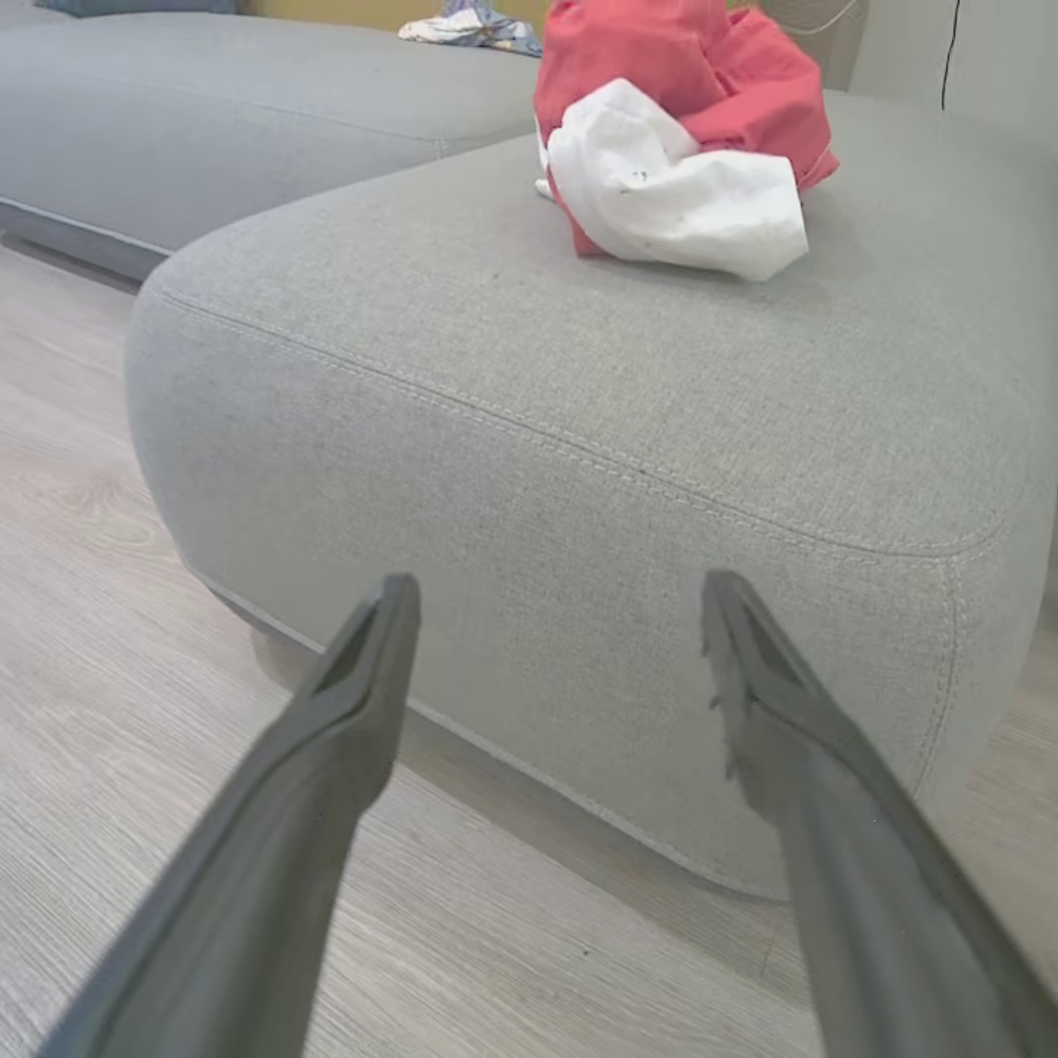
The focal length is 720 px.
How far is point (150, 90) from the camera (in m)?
0.953
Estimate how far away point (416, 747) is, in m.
0.572
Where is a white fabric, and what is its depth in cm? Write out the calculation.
Location: (679, 207)
Edge pixels: (552, 134), (800, 256)
Size in pixels = √((800 - 552)² + (256 - 134)²) = 276 px
Real size ≈ 14.1 cm
Distance from the camera = focal length × real size / size in pixels = 720 × 14.1 / 276 = 36.8 cm
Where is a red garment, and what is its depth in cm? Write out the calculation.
Location: (711, 60)
Edge pixels: (543, 54), (823, 107)
Size in pixels = √((823 - 543)² + (107 - 54)²) = 285 px
Real size ≈ 16.6 cm
Distance from the camera = focal length × real size / size in pixels = 720 × 16.6 / 285 = 41.9 cm
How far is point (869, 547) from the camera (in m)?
0.287
